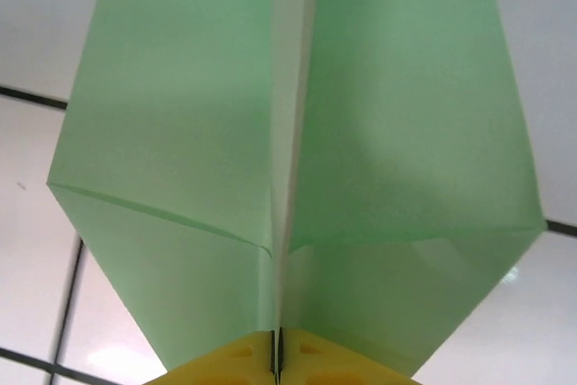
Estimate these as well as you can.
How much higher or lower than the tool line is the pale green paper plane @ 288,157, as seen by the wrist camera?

Target offset 3.1 cm up.

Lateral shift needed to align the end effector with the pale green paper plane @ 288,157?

Roughly 0.4 cm right for the pale green paper plane @ 288,157.

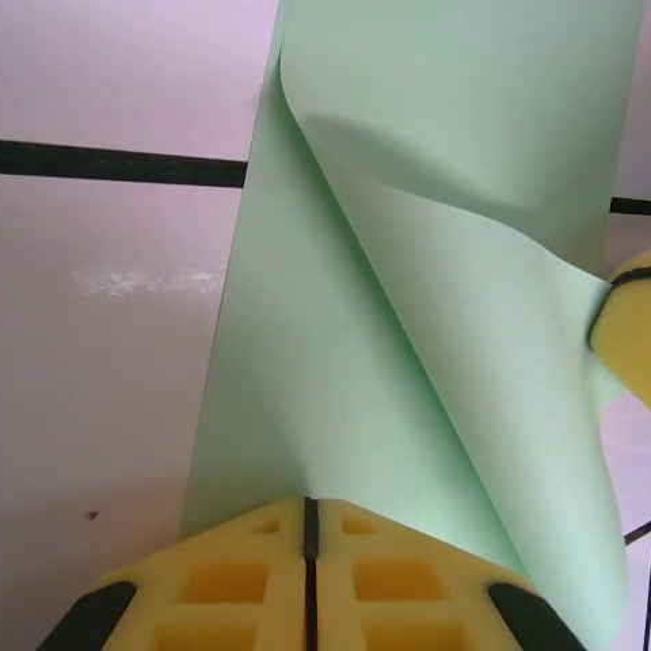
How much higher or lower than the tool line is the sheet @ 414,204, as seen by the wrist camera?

Target offset 5.4 cm up.

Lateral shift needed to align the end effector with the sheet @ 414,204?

Roughly 1.5 cm right for the sheet @ 414,204.

